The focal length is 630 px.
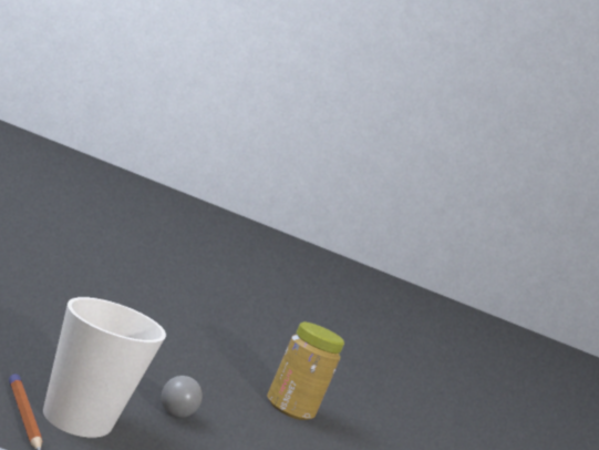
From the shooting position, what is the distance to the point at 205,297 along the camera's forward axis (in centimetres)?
114.7

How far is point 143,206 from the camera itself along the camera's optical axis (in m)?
1.986

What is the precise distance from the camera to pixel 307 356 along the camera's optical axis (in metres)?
0.731

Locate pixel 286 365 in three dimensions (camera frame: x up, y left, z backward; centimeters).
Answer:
(-16.7, 1.6, -74.5)

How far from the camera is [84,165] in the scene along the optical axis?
2431 millimetres

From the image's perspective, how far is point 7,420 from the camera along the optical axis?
1.586 ft

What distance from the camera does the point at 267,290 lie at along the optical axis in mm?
1461

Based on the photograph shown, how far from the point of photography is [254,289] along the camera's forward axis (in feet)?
4.621

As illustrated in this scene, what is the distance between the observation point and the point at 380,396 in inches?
38.92

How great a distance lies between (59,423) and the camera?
1.650 ft

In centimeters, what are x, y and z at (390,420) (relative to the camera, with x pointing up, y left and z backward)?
(-27.6, -12.8, -88.8)

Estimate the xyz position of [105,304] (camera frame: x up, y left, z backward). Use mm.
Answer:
(-71, 173, -560)
